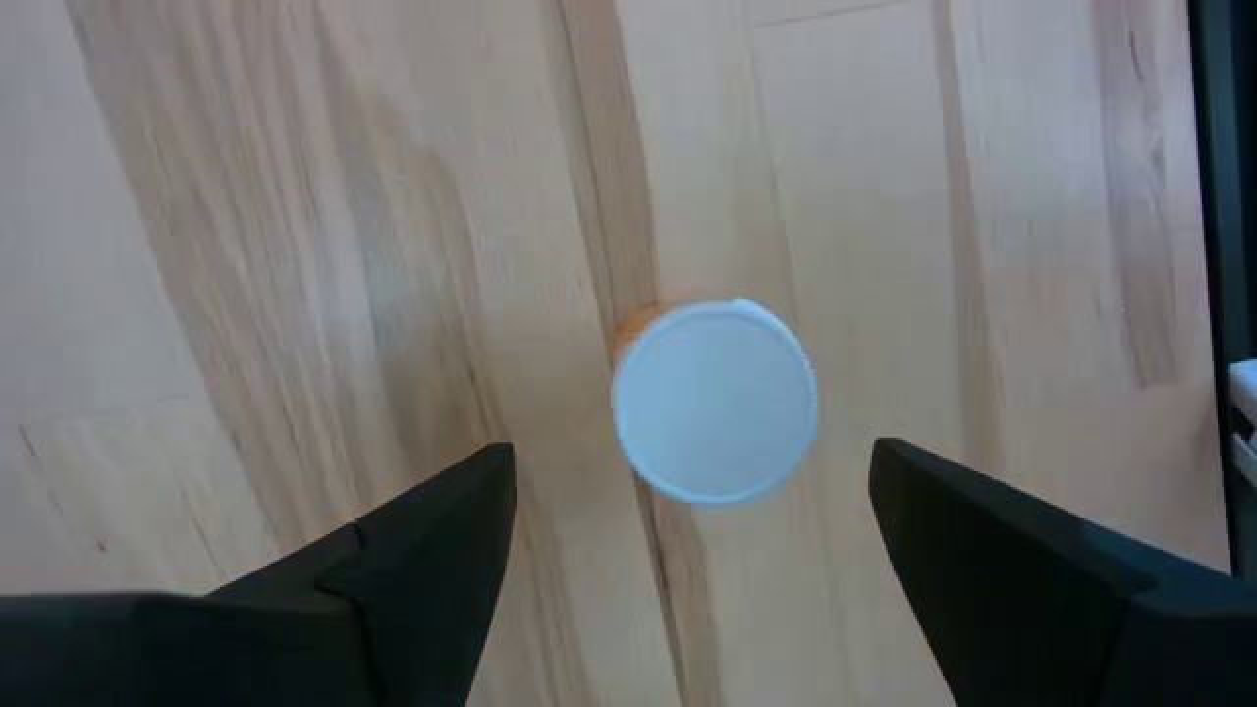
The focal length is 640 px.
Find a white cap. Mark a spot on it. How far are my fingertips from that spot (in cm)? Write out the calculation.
Where the fingertips would meet: at (694, 470), depth ≈ 11.0 cm
White cap: at (713, 389), depth ≈ 7.7 cm
Ahead = object depth - fingertip depth = 7.7 - 11.0 = -3.3 cm
Right of the fingertips ≈ -0.1 cm
Down from the fingertips ≈ -1.5 cm
Total distance = sqrt(ahead^2 + right^2 + down^2) = sqrt((-3.3)^2 + (-0.1)^2 + (-1.5)^2) = 3.6 cm
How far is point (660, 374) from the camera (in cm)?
7.6
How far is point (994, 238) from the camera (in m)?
0.143
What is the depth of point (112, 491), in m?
0.133
